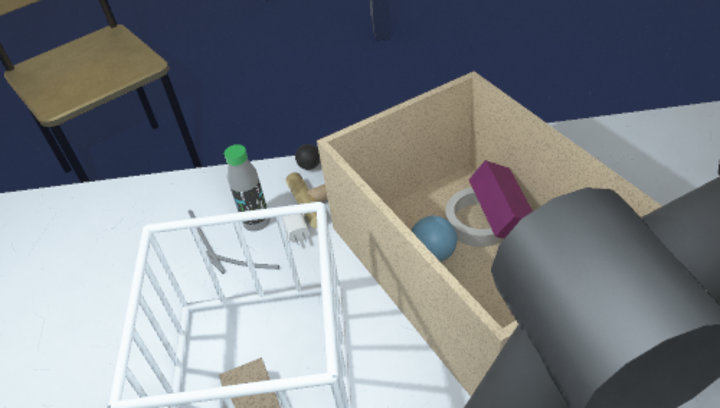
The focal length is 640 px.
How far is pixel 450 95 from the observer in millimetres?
928

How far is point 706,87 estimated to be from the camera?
8.321ft

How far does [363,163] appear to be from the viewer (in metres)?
0.92

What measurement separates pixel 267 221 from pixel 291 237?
0.197 ft

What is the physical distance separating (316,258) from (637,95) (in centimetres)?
203.8

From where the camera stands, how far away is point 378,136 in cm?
90.0

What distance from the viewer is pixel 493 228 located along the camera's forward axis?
0.87 m

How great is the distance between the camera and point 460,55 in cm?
286.3

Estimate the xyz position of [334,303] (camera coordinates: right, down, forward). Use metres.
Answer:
(-0.030, 0.117, 0.754)

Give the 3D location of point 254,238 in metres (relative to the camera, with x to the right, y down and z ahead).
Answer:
(-0.161, 0.053, 0.980)

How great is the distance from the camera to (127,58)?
220.8 cm

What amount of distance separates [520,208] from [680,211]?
42.8cm

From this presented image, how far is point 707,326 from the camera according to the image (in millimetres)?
338

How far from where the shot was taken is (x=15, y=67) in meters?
2.24

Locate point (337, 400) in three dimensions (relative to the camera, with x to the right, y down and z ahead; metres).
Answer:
(-0.022, 0.194, 0.631)

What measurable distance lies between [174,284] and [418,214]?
36.8 centimetres
